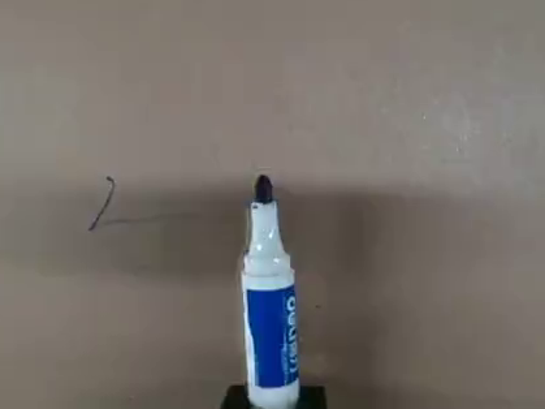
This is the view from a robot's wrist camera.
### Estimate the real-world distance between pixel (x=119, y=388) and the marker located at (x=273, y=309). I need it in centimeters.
They're about 8.5 centimeters apart.

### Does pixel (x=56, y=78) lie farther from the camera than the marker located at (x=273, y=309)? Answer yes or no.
yes

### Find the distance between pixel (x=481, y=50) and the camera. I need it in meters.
Close to 0.156 meters.

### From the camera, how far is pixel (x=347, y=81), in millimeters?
Approximately 164 millimeters.

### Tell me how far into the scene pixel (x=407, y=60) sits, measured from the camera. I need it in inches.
Around 6.3 inches.

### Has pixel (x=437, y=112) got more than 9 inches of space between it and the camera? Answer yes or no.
no

